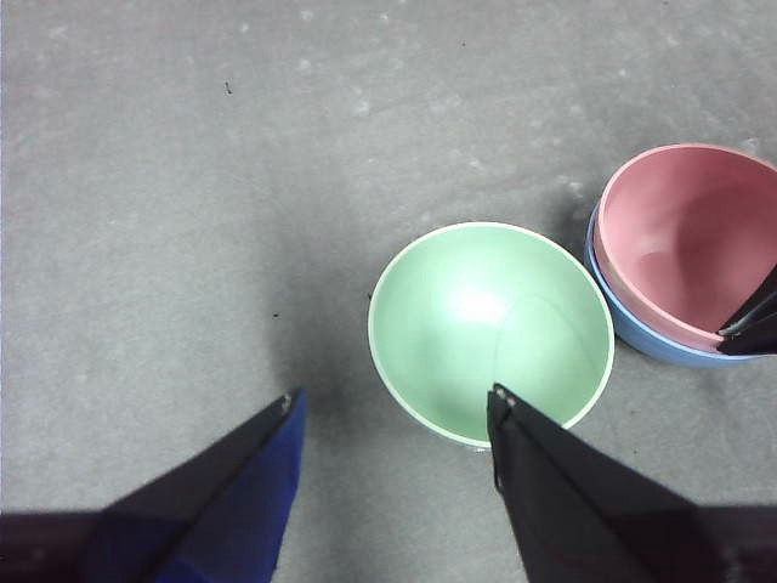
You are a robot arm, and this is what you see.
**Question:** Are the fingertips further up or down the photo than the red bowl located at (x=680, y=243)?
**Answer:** down

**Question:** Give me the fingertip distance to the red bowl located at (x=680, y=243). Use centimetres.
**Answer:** 37.1

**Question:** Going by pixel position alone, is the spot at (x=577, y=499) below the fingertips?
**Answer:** yes

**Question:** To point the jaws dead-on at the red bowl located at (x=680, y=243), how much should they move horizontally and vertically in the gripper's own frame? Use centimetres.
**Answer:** right by 21.8, then down by 4.2

